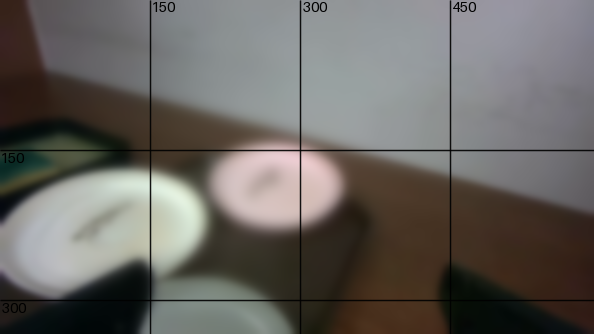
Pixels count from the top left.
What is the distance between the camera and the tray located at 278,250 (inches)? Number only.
13.7
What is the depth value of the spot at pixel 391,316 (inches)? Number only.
11.3
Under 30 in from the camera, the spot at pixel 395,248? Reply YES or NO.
YES
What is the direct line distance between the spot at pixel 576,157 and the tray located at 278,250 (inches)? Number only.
20.0
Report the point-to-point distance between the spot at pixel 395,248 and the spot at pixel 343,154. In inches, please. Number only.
10.3
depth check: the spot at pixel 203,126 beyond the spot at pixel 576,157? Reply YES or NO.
YES
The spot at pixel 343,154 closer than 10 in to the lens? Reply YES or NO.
NO
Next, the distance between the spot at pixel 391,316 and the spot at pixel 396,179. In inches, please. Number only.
11.5
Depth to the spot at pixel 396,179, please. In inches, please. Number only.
21.2
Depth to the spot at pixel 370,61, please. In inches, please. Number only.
21.8
